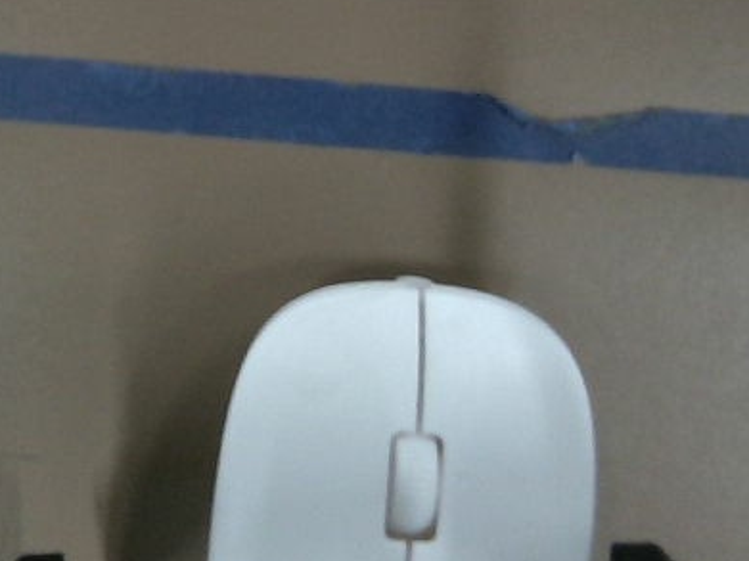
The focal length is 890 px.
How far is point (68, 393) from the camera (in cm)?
14.4
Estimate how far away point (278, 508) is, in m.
0.12
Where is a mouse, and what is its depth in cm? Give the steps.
Pixel: (401, 535)
Opposite edges: (216, 482), (592, 518)
Apparent span = √((592 − 216)² + (518 − 482)²) = 378 px
Actual span ≈ 5.4 cm
Distance from the camera = focal length × actual span ÷ apparent span = 890 × 5.4 ÷ 378 = 12.7 cm
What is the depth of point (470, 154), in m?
0.14
